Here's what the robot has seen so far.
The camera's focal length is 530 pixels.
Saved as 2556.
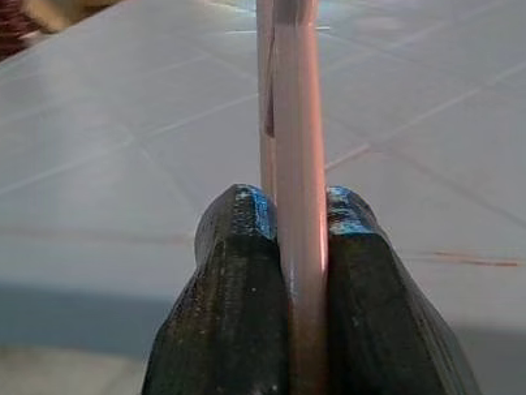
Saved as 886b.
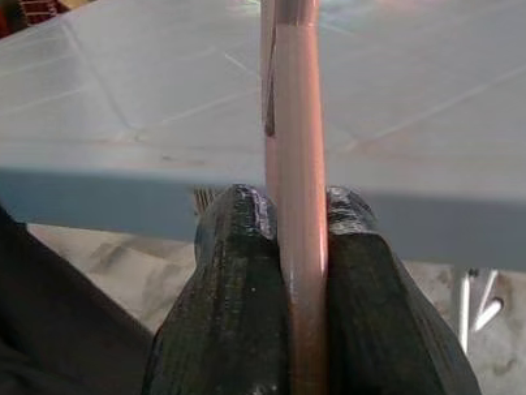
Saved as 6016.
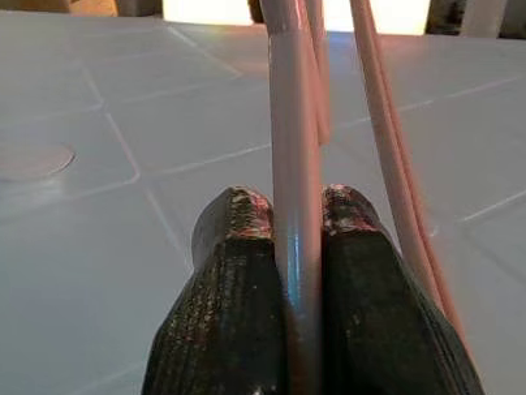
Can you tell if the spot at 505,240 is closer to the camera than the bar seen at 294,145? no
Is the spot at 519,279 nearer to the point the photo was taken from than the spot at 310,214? no
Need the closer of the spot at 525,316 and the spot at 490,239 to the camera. the spot at 525,316
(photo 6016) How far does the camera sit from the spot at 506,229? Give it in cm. 28.9 cm
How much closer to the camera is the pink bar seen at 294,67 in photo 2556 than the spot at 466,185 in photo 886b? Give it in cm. 15.9 cm
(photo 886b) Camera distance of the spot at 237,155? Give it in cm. 27.6 cm
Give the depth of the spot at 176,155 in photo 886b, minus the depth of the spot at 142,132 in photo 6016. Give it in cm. -10.9 cm
